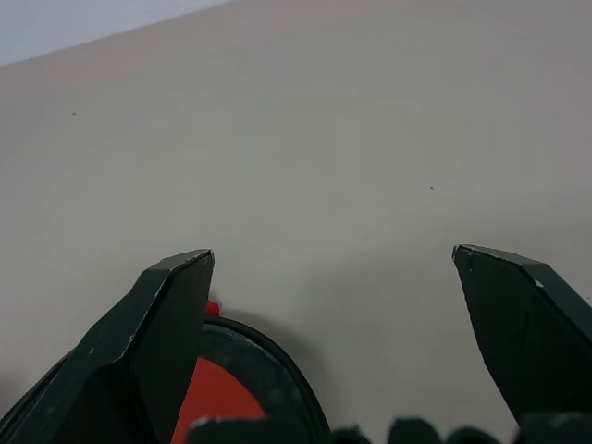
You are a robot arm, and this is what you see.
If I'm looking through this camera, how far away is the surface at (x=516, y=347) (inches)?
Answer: 2.9 in
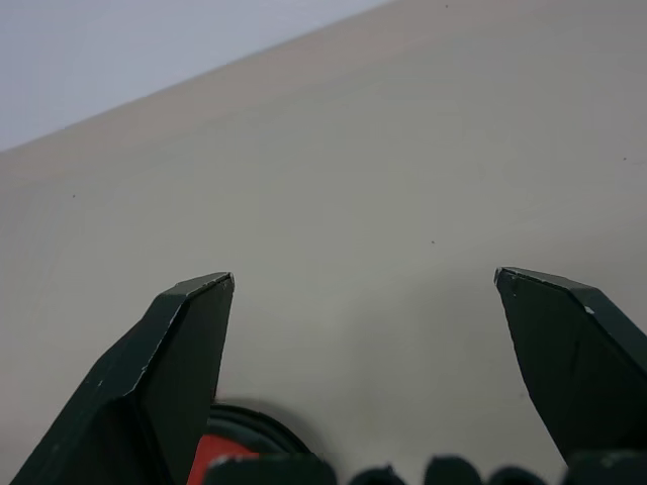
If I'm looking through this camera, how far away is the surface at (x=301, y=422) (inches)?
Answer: 7.0 in
